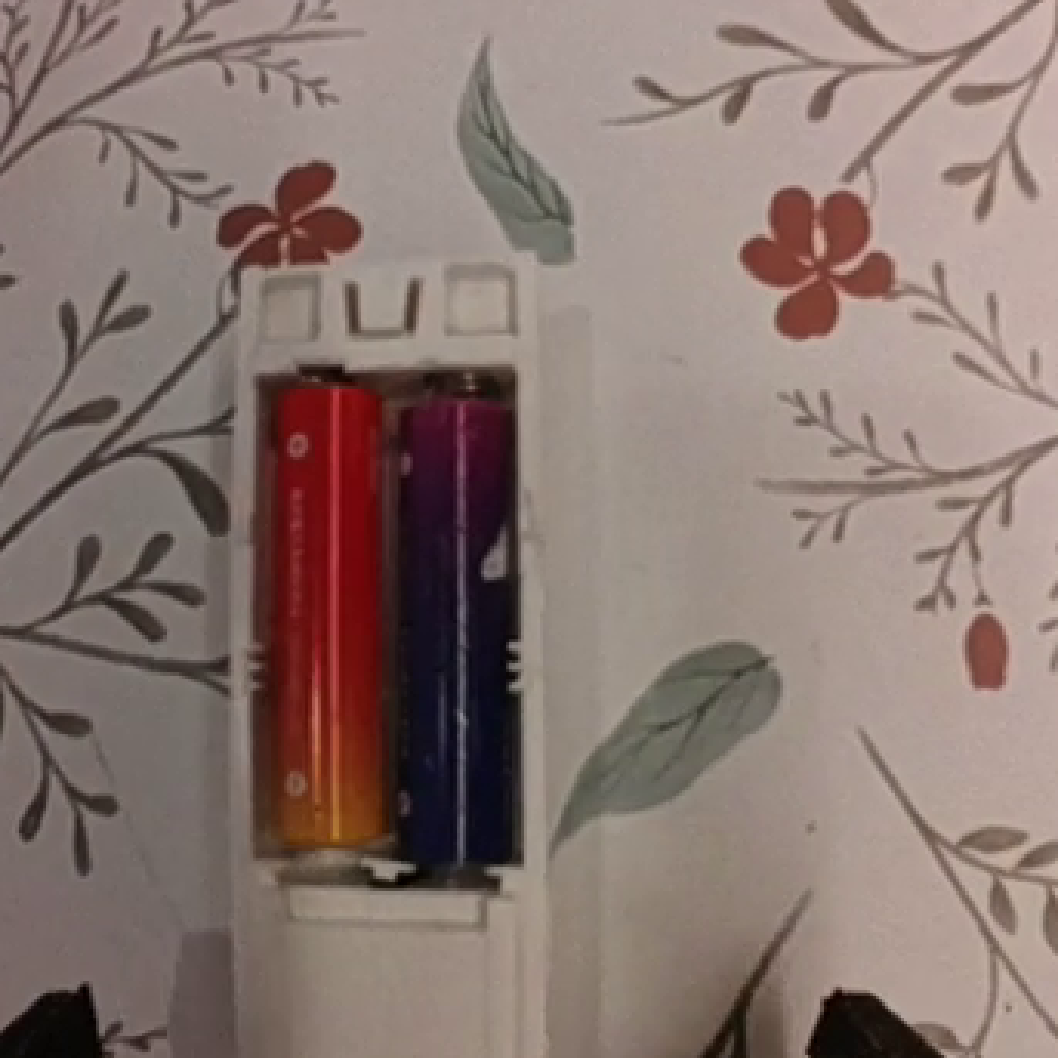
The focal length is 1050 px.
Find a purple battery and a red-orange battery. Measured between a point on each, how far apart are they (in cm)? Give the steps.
Purple battery: pixel (458, 624), depth ≈ 9.3 cm
Red-orange battery: pixel (325, 615), depth ≈ 9.4 cm
Offset across the image ≈ 1.2 cm
Depth offset = 9.4 - 9.3 = 0.1 cm
Total distance = sqrt(offset across the image^2 + depth offset^2) = sqrt(1.2^2 + 0.1^2) = 1.2 cm
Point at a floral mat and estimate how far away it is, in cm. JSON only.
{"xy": [957, 507], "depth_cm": 11.0}
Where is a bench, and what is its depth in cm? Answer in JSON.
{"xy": [957, 815], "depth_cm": 10.5}
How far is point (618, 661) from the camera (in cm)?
11.2
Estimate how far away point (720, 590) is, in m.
0.112
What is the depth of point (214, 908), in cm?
11.3
